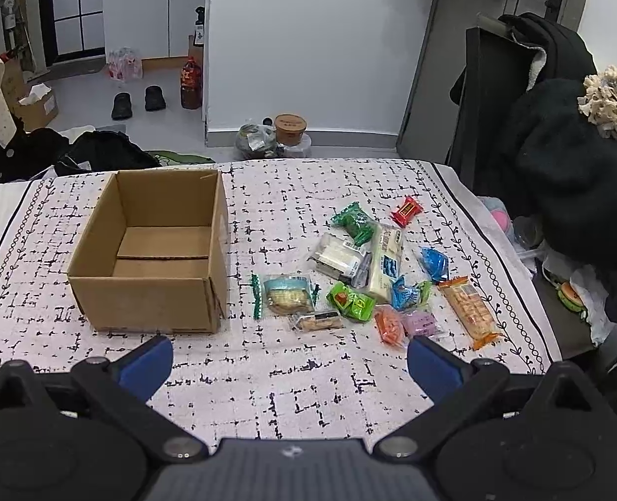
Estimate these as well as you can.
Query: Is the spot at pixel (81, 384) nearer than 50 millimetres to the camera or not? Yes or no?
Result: no
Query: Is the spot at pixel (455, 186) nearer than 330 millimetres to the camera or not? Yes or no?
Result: no
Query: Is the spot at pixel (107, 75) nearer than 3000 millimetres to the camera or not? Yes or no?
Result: yes
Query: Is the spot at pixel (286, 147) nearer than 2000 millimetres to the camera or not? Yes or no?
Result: yes
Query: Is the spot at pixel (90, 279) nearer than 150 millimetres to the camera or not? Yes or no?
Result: no
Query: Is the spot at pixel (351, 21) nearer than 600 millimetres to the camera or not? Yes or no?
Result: no
